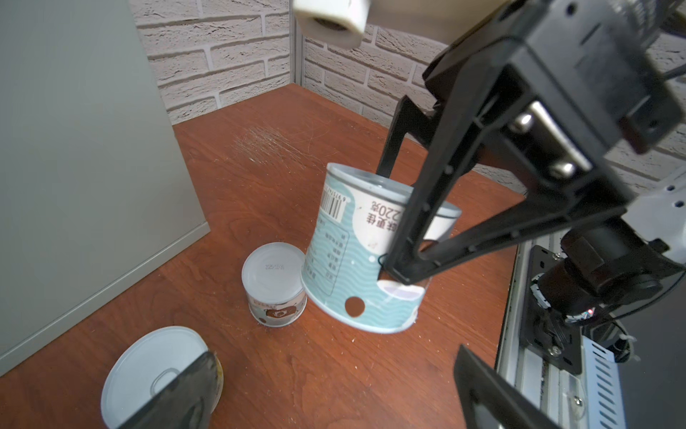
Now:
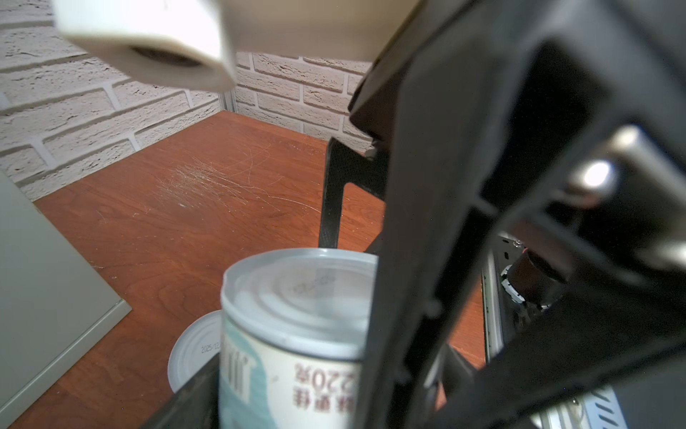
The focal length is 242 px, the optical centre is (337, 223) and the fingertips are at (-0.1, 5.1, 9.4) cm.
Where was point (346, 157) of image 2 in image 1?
[412, 112]
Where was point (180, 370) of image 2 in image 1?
[250, 276]
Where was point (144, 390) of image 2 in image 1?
[216, 290]
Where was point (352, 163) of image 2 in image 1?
[415, 117]
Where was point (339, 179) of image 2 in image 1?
[403, 128]
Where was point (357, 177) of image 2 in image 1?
[416, 129]
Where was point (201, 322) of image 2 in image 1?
[264, 248]
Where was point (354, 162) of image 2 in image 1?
[417, 116]
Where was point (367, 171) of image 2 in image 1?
[423, 126]
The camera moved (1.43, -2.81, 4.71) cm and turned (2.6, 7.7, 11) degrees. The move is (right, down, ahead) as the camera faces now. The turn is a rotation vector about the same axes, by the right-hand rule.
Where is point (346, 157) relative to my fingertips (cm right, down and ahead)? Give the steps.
Same point in image 1: (412, 112)
Lens distortion: small, but non-square pixels can throw off triangulation
Depth ≈ 12.0 cm
Right of the camera ≈ 0.5 cm
Down from the camera ≈ -3.1 cm
From the fingertips = (right, down, depth) - fingertips = (0.5, -3.1, 12.0) - (-0.1, 5.1, 9.4) = (0.6, -8.2, 2.6) cm
Between the fingers? no
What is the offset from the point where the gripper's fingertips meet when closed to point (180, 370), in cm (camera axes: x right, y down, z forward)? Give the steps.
Same point in image 1: (250, 276)
Lens distortion: small, but non-square pixels can throw off triangulation
Depth ≈ 20.3 cm
Right of the camera ≈ -13.2 cm
Down from the camera ≈ 11.6 cm
From the fingertips = (right, down, depth) - fingertips = (-13.2, 11.6, 20.3) - (-0.1, 5.1, 9.4) = (-13.1, 6.5, 10.9) cm
Between the fingers? no
